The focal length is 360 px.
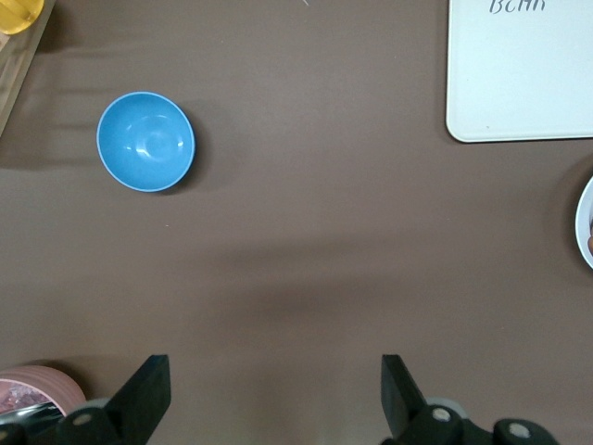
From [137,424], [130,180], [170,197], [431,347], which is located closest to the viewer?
[137,424]

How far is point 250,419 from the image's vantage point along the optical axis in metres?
0.620

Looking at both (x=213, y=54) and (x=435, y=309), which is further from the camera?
(x=435, y=309)

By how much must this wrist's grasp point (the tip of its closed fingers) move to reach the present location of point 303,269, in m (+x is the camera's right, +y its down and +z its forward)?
(0.017, 0.006, 0.410)

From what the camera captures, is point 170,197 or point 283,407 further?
point 283,407

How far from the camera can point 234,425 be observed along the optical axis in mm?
623

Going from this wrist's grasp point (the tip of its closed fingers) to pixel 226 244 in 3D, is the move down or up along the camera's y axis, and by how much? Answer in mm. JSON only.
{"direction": "up", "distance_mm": 34}

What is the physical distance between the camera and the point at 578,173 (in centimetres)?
54.6

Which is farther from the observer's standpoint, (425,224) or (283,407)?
(283,407)

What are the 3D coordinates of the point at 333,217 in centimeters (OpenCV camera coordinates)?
(5.2, -1.4, 56.0)

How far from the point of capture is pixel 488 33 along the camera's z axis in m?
0.513

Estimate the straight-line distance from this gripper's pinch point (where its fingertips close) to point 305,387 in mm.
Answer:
492

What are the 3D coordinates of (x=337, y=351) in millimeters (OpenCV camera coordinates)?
(64, 209, 597)

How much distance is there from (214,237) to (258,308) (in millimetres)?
134

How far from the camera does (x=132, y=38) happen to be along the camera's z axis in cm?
51.8

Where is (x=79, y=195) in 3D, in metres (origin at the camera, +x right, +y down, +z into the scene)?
(-0.344, -0.049, 0.557)

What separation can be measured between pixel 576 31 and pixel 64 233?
82.5 centimetres

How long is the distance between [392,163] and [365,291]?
8.12 inches

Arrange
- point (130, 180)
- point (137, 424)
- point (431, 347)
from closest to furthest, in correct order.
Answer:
point (137, 424) → point (130, 180) → point (431, 347)

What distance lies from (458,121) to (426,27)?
0.143 metres

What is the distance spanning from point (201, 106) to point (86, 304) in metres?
0.374

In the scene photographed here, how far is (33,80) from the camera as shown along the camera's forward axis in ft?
1.735

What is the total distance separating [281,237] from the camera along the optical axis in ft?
1.857

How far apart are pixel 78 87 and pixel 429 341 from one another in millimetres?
678

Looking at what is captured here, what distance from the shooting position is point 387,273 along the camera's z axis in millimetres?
574

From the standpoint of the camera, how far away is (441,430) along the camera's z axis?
96 millimetres

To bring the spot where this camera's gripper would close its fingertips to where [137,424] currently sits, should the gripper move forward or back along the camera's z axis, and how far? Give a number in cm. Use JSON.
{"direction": "back", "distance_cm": 4.3}
